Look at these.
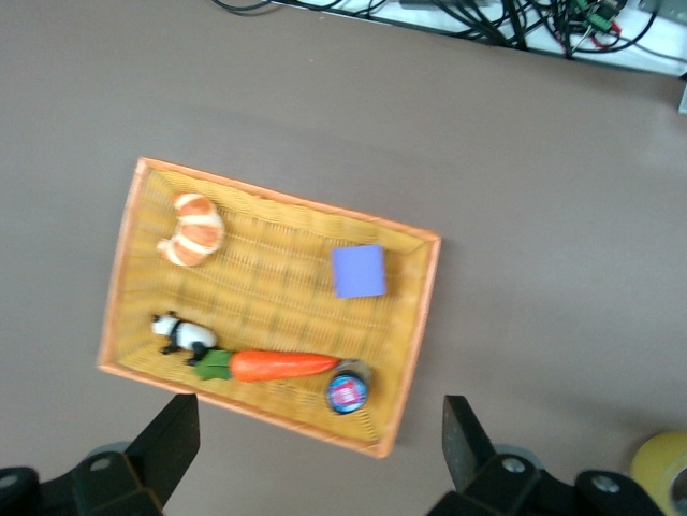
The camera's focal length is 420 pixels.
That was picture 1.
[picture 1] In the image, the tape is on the right.
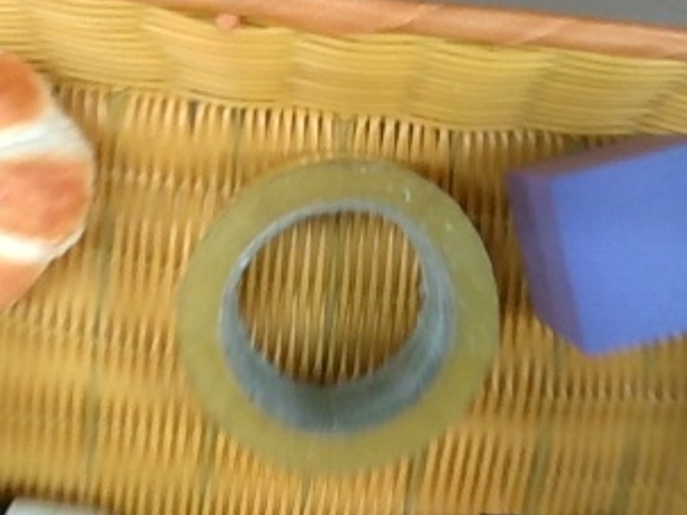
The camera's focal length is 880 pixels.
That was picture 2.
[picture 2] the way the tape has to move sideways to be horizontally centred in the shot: right.
